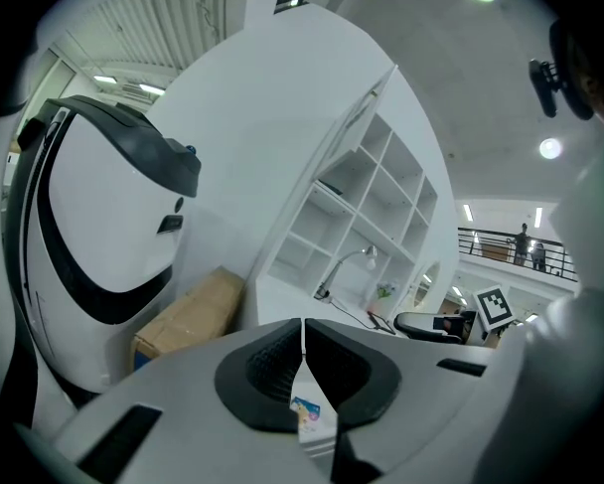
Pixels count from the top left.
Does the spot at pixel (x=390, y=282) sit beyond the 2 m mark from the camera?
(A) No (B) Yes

A

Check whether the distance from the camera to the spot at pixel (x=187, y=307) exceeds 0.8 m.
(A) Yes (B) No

B

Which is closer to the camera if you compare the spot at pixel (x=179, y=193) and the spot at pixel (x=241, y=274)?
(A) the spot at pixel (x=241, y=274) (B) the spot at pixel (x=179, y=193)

B

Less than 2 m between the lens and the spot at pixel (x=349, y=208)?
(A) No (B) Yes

B

